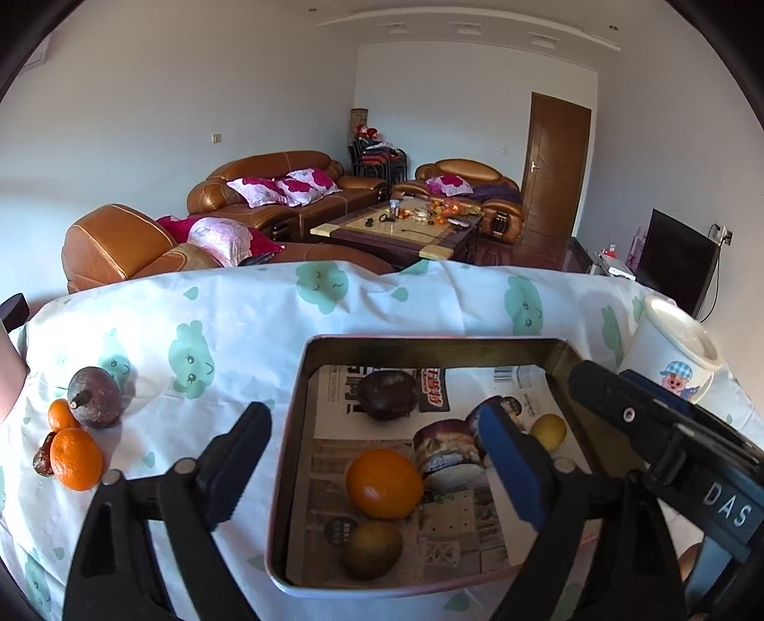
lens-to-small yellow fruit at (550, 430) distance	0.157 m
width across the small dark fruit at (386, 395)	0.037 m
